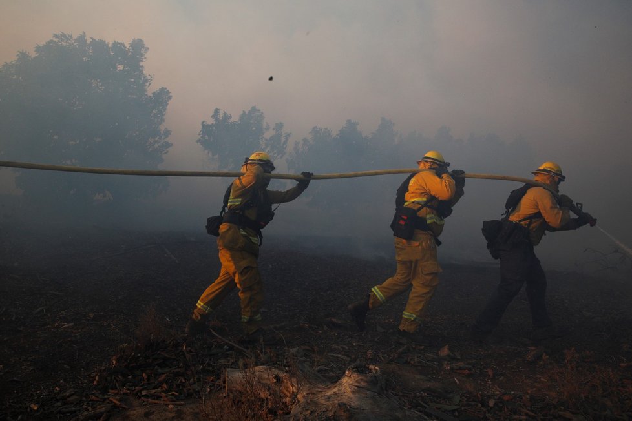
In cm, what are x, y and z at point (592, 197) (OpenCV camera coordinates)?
(2187, -100, 3016)

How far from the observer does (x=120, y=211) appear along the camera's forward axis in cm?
1945

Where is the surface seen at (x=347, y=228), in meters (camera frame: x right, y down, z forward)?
(2.02, 1.16, 24.11)

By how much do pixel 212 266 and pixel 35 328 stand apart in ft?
13.6

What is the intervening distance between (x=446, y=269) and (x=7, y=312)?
795 cm

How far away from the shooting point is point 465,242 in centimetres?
2067

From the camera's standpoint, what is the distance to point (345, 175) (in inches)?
216

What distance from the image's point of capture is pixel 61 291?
5457mm

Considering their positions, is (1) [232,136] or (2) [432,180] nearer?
(2) [432,180]

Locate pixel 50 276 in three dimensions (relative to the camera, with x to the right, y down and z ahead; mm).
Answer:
(-4542, 1123, 6539)

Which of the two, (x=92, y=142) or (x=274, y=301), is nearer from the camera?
(x=274, y=301)

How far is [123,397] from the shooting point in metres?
2.85

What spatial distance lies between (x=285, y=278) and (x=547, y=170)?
4.68m

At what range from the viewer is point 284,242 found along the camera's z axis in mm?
14203

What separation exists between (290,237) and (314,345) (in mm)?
12323

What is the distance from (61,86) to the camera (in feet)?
54.3

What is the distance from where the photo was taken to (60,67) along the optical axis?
16.5 meters

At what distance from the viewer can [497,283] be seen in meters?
7.84

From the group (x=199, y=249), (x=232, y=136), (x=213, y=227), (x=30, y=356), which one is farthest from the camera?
(x=232, y=136)

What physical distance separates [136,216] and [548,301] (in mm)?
19768

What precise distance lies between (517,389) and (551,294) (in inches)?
182

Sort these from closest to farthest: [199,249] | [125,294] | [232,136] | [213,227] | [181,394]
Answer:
[181,394]
[213,227]
[125,294]
[199,249]
[232,136]

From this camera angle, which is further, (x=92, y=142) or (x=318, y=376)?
(x=92, y=142)
